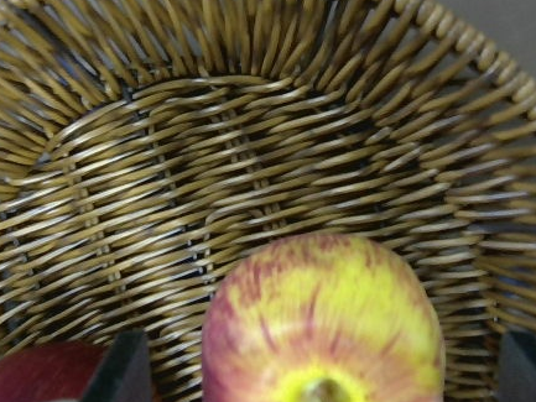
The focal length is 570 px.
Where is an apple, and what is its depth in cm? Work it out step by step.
Location: (326, 356)
Edge pixels: (202, 344), (442, 344)
Size in the image = 442 - 202 = 240 px
Physical size ~ 6.2 cm
Depth = focal length * physical size / size in the image = 570 * 6.2 / 240 = 14.7 cm
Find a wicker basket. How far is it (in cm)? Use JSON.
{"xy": [160, 109], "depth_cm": 19.5}
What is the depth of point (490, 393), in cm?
19.5
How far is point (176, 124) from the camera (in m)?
0.197
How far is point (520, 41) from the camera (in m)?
0.181
